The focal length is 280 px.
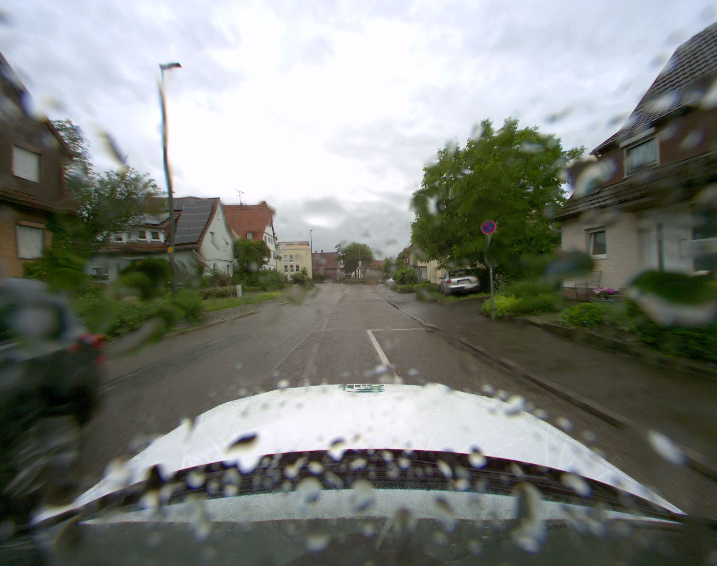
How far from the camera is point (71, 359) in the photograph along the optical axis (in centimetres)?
221

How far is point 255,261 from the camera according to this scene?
28138 mm

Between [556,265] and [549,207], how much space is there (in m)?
3.22

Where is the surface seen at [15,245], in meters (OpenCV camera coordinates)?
(-11.32, -1.22, 9.24)

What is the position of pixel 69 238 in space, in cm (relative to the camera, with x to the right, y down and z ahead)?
(-1130, -172, 1095)

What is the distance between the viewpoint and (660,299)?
13.9ft

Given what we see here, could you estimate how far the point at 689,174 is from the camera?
651 cm

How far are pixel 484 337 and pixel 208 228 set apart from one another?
23.1 m

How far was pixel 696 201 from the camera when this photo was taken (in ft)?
21.9

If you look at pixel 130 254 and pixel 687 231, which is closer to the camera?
pixel 687 231

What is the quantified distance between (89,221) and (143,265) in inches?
220

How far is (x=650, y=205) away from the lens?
23.9 ft

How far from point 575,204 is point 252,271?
26.7 meters

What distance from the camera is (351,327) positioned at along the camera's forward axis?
9.03 meters

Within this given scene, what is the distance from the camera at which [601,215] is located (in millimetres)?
8960

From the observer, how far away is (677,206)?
23.0 feet

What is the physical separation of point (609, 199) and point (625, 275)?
229 centimetres

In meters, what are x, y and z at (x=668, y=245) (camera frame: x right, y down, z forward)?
(7.96, -0.95, 7.33)

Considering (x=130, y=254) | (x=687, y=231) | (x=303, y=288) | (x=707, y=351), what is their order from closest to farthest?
(x=707, y=351) < (x=687, y=231) < (x=130, y=254) < (x=303, y=288)

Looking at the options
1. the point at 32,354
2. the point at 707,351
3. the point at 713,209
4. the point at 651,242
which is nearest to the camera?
the point at 32,354

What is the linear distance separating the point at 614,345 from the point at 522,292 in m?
4.08

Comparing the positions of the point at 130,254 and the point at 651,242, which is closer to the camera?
the point at 651,242

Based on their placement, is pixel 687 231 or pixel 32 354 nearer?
pixel 32 354
